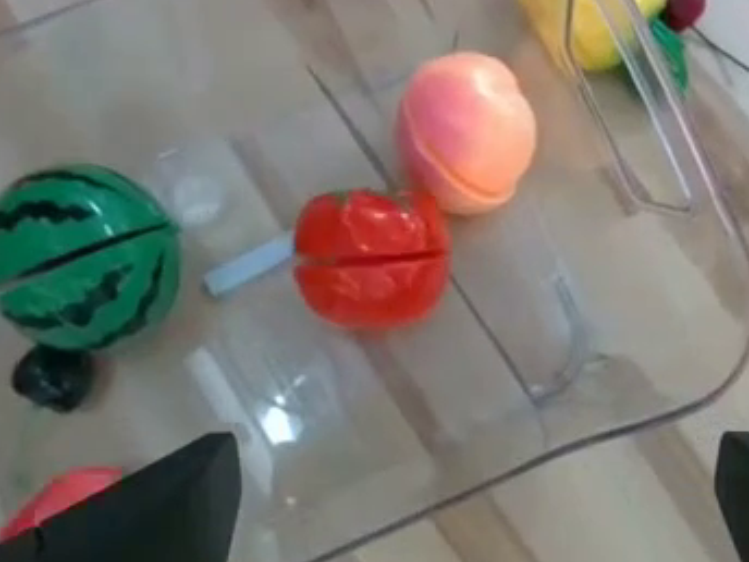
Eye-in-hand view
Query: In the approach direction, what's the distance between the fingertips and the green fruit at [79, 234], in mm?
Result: 116 mm or so.
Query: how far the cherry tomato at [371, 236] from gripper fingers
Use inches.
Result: Close to 5.3 in.
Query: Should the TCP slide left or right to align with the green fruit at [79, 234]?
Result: The green fruit at [79, 234]? left.
